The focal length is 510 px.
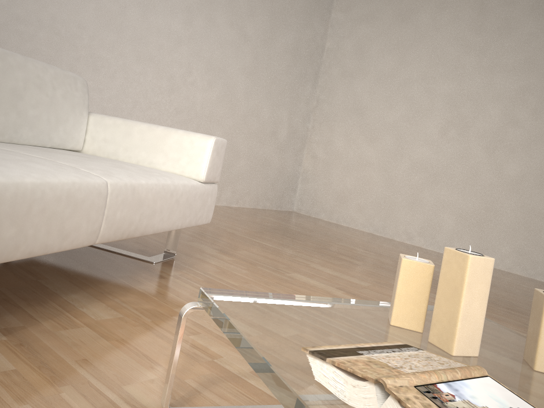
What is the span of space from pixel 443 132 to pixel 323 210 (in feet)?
4.96

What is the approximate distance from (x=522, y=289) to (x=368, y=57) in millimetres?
2786

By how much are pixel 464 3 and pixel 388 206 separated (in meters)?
2.09

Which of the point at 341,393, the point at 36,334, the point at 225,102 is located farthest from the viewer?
the point at 225,102

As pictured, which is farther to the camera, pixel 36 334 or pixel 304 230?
pixel 304 230

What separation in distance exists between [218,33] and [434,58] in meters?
2.10

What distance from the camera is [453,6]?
15.3 ft

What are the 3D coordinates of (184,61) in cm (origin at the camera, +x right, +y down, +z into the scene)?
(-74, -120, 417)

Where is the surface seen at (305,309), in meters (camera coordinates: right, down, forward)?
(0.07, 0.21, 1.06)

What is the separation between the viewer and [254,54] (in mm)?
4766

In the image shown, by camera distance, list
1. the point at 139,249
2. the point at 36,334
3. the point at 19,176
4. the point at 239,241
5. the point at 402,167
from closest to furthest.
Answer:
the point at 19,176 < the point at 36,334 < the point at 139,249 < the point at 239,241 < the point at 402,167

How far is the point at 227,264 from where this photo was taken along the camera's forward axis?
2481 millimetres

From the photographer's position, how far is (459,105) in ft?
15.1

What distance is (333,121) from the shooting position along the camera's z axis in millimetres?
5467

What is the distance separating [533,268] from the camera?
419cm

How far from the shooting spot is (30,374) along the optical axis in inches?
43.8

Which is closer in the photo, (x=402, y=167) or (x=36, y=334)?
(x=36, y=334)

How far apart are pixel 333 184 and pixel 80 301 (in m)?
4.07

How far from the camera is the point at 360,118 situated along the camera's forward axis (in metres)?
5.25

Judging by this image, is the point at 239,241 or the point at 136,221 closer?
the point at 136,221

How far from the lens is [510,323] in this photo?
8.10ft

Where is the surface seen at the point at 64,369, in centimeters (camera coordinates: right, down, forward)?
(-45, 35, 116)

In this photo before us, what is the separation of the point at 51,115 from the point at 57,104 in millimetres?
62
